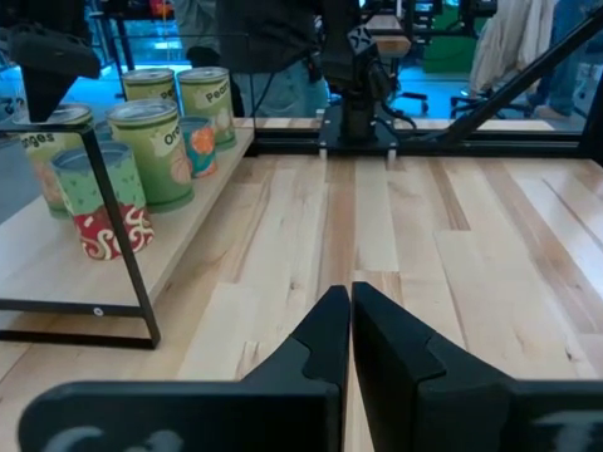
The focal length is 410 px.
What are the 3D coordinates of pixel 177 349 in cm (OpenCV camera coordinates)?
(-9.9, 9.9, 32.6)

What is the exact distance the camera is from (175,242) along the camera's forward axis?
375mm

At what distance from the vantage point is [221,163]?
1.706 ft

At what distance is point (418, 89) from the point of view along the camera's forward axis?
3433mm

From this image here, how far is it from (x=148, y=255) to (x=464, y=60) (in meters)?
3.703

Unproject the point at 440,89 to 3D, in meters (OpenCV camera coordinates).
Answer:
(1.173, -1.152, 3.420)

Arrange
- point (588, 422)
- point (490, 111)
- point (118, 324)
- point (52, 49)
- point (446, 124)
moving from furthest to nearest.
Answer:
point (446, 124) → point (490, 111) → point (118, 324) → point (52, 49) → point (588, 422)

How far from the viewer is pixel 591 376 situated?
11.51 inches

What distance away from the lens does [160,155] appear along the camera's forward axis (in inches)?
15.46

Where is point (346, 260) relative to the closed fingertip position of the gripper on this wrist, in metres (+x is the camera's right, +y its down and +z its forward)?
(0.034, 0.016, 0.312)

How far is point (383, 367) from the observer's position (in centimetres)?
7.4

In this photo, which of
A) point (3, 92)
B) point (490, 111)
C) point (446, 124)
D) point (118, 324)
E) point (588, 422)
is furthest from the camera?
point (3, 92)

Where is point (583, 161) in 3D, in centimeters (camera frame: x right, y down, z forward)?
(43.6, -10.0, 61.6)

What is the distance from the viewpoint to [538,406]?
3.5 centimetres

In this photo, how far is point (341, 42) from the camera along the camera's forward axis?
0.556 meters

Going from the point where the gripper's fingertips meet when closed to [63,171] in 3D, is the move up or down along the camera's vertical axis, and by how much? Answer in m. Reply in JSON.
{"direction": "up", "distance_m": 0.062}

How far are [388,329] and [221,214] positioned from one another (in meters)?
0.445

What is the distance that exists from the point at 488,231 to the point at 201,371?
1.115 ft

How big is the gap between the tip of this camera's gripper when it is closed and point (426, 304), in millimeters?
276

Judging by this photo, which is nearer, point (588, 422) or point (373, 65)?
point (588, 422)

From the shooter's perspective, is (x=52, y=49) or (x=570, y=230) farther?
(x=570, y=230)

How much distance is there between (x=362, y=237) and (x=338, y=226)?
35 millimetres

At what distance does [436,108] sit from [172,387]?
3.381 meters

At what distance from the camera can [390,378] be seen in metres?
0.071

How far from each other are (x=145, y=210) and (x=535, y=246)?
0.400m

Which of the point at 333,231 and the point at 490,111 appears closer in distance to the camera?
the point at 333,231

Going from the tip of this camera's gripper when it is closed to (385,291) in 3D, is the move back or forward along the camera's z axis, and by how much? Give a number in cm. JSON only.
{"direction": "forward", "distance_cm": 26.8}
